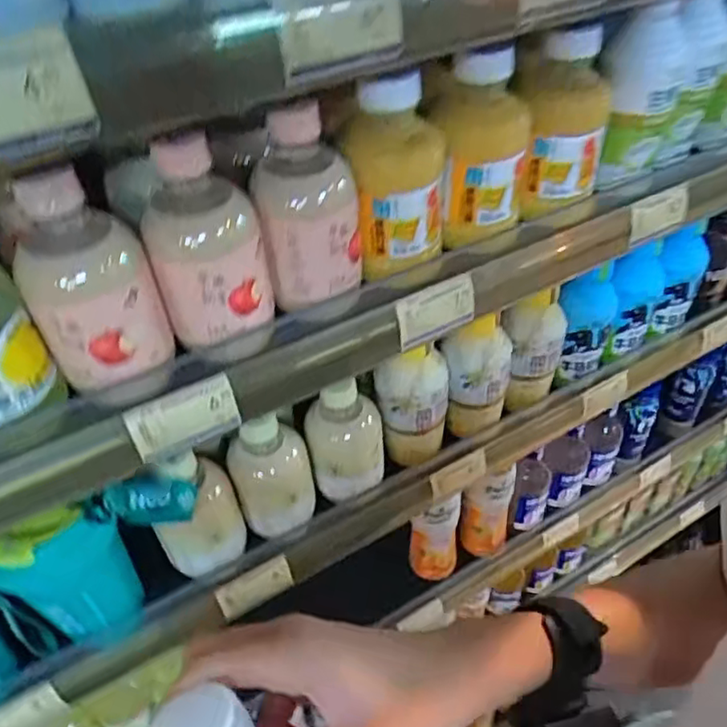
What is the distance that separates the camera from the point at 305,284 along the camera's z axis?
0.43 meters

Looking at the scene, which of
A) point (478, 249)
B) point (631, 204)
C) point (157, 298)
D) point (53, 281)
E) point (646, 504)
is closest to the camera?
point (53, 281)

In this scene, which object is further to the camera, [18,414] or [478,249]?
[478,249]

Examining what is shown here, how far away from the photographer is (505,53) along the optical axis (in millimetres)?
423

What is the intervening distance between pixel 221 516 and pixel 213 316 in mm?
200

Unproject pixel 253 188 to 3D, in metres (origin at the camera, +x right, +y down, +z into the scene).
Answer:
(-0.067, -0.106, 0.395)

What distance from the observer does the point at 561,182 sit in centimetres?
50.5

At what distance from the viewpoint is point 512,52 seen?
1.394 feet

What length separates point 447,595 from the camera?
2.668ft

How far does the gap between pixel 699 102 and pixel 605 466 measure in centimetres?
50.1

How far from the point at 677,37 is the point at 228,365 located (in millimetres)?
431

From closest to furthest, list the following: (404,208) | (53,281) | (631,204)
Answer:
1. (53,281)
2. (404,208)
3. (631,204)

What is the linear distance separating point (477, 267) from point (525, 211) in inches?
2.72

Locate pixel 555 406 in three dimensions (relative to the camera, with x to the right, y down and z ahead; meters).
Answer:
(0.203, 0.046, 0.665)

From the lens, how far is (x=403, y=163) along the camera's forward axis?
1.469ft

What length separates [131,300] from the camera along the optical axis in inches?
14.15

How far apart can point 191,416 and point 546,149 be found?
32.9 centimetres

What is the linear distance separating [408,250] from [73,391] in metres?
0.24

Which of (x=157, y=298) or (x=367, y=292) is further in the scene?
(x=367, y=292)

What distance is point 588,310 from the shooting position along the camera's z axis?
623 mm

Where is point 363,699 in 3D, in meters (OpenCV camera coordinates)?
(0.000, 0.148, 0.275)

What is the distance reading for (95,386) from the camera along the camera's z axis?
38.8 centimetres

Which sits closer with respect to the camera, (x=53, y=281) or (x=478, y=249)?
(x=53, y=281)
